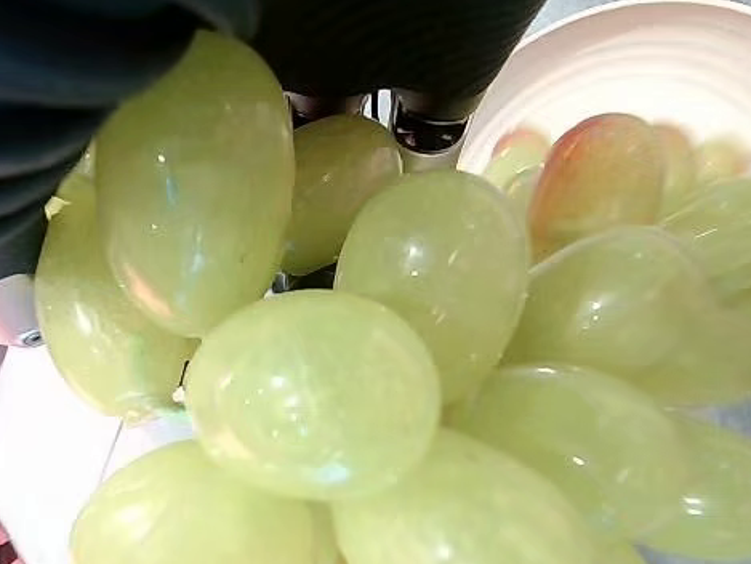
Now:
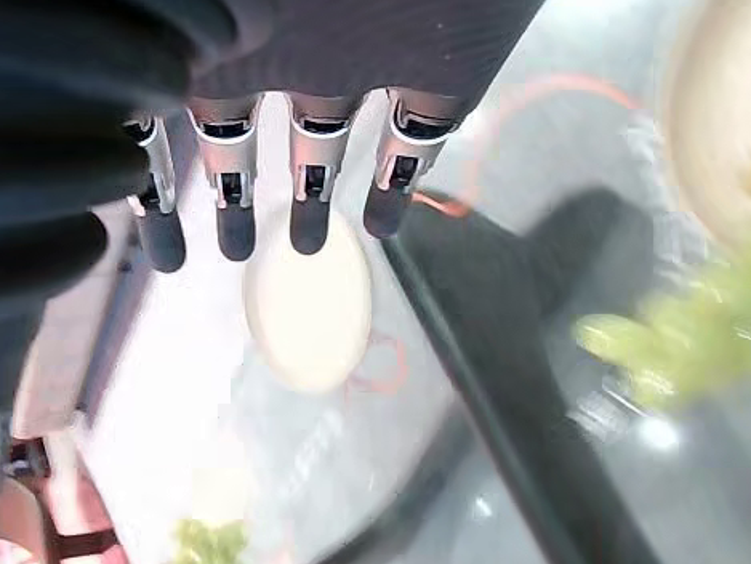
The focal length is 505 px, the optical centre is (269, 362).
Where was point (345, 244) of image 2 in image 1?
hidden
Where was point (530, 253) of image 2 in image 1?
hidden
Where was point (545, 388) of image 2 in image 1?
hidden
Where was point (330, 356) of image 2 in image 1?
hidden
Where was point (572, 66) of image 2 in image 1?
hidden
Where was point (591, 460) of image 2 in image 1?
hidden
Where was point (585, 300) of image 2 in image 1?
hidden
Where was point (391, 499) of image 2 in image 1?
hidden
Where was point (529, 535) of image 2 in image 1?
hidden
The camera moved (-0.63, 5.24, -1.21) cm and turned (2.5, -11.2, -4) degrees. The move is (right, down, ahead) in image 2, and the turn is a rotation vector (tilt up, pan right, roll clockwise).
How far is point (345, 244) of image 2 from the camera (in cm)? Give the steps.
Same point in image 1: hidden, so can't triangulate
Depth ~ 47.5 cm
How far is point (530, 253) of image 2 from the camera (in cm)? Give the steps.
Same point in image 1: hidden, so can't triangulate
Depth ~ 36.2 cm
